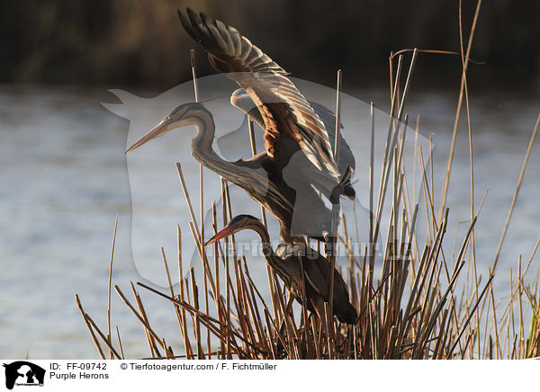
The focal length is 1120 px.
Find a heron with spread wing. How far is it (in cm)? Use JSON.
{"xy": [281, 129], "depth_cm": 253.8}
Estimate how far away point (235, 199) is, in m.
2.865
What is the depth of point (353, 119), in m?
2.936
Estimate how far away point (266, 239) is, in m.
2.628
